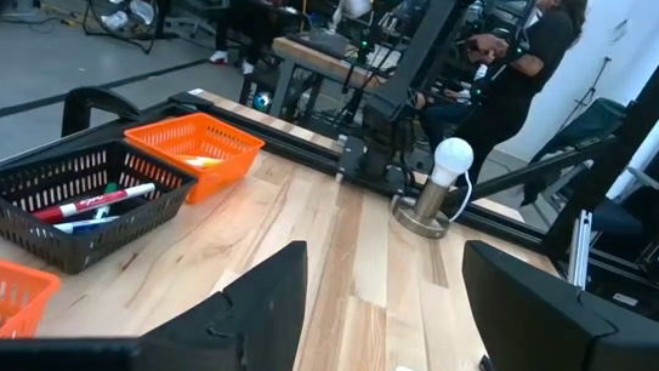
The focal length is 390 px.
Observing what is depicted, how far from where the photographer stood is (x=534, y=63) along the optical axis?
185.5 centimetres

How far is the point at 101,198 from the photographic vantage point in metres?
0.41

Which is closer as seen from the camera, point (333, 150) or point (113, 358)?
point (113, 358)

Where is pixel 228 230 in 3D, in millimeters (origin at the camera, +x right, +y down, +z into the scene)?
(-117, 53, 465)

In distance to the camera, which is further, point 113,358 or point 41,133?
point 41,133

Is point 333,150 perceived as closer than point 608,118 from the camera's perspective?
Yes

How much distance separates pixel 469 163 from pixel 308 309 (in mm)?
345

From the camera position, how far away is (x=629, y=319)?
0.06 metres

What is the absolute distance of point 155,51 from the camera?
4019mm

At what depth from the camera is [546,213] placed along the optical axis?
264.4cm

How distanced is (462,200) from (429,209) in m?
0.09

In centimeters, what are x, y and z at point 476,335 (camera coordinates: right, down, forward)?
(17.0, 17.3, 44.0)

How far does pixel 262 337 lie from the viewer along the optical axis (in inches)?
2.70

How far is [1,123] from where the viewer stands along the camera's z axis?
2078mm

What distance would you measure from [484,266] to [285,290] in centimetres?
4.7

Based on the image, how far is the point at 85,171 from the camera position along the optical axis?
0.43 meters

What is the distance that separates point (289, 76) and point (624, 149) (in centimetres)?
156.2
